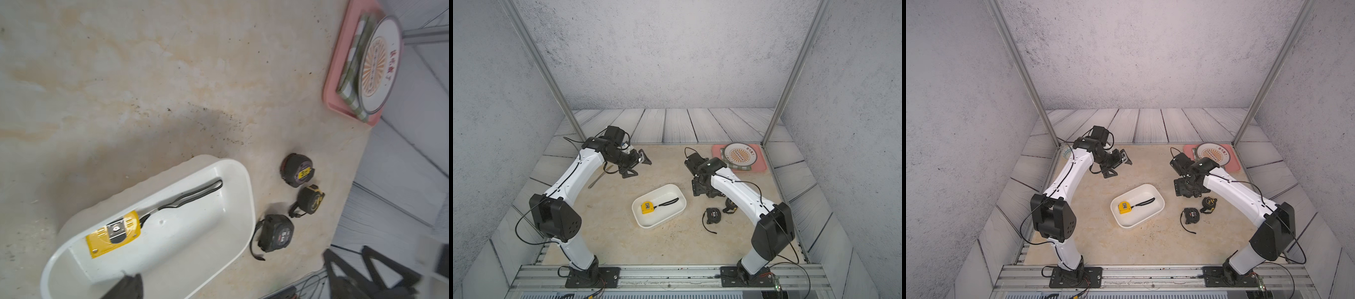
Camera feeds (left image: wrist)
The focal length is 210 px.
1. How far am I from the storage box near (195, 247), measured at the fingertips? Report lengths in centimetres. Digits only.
27.0
